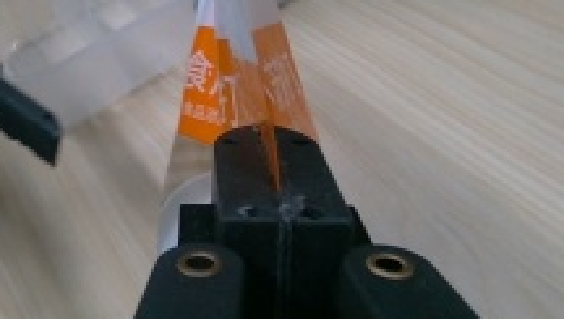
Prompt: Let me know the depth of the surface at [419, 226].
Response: About 0.263 metres

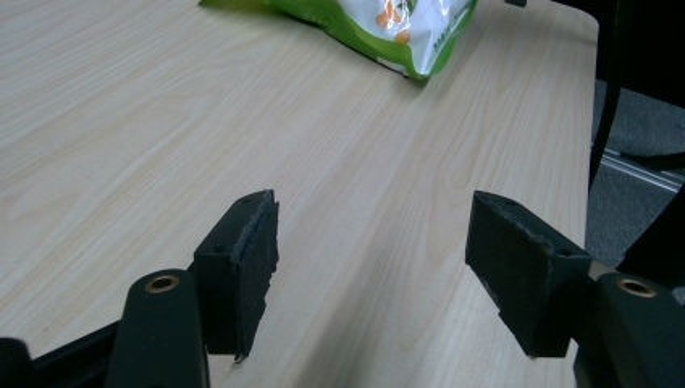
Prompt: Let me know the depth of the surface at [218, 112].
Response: About 0.214 metres

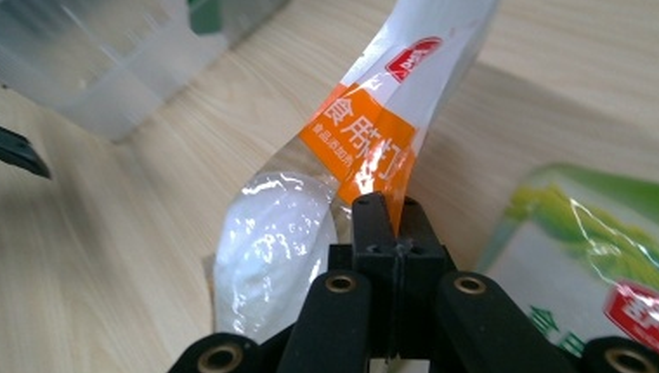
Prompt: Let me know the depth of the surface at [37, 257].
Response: About 0.287 metres

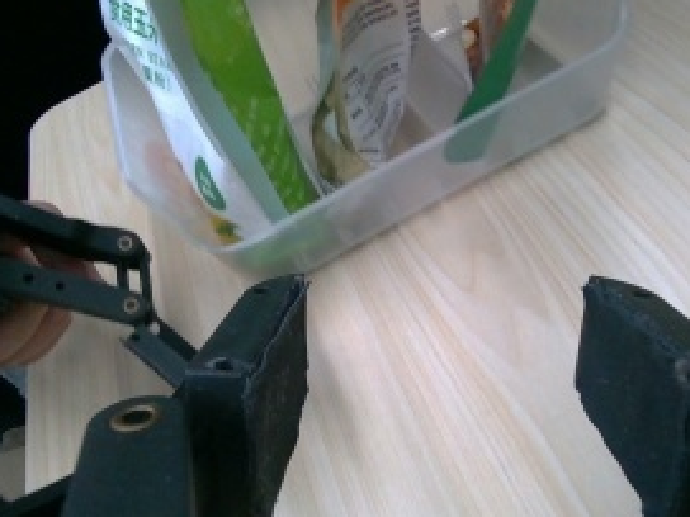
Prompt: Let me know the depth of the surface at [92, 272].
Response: About 0.220 metres

